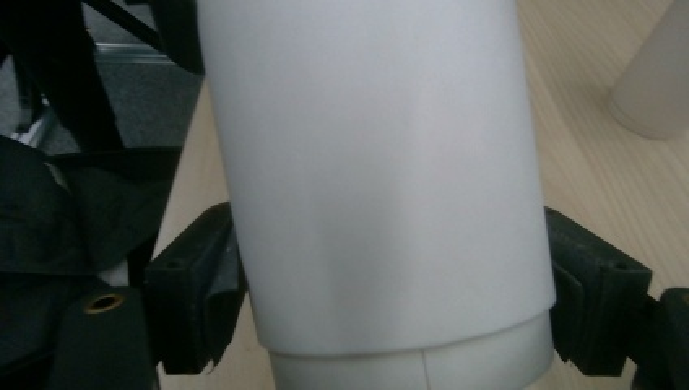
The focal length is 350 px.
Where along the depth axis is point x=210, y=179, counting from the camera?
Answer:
Approximately 23.0 centimetres
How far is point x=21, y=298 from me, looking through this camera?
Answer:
Approximately 21.6 centimetres
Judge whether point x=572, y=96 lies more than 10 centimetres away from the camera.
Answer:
Yes
